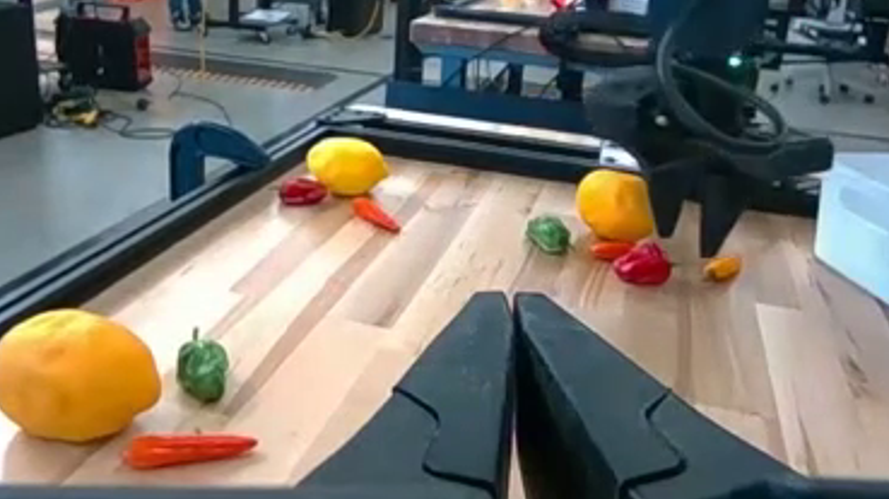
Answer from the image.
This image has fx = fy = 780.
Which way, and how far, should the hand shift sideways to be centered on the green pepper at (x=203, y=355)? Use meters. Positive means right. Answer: -0.135
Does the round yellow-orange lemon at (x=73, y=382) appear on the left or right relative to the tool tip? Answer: left
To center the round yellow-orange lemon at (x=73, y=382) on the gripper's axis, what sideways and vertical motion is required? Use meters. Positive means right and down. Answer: [-0.174, 0.137]
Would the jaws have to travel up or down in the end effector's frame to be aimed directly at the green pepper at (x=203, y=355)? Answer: down
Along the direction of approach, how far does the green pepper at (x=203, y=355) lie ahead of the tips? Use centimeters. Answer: 24.9
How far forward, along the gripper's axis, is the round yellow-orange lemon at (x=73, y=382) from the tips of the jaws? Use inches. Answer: 7.7
